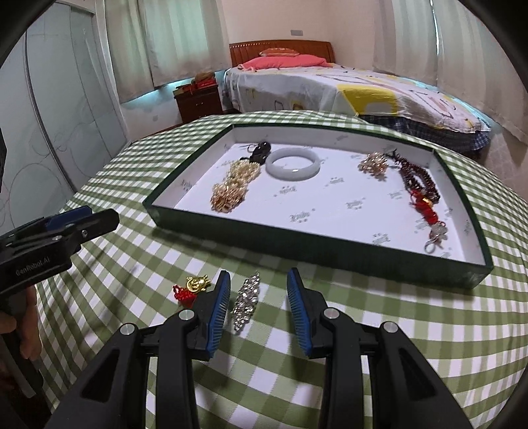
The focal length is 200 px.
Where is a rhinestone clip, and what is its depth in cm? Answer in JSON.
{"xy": [246, 300], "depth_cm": 13.2}
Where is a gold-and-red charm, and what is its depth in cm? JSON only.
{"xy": [193, 287], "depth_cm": 14.2}
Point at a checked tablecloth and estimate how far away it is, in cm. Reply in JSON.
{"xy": [418, 325], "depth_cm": 9.6}
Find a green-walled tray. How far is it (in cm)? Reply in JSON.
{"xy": [317, 251], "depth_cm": 13.5}
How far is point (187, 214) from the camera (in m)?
0.16
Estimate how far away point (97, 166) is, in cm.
129.6
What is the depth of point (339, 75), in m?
0.63
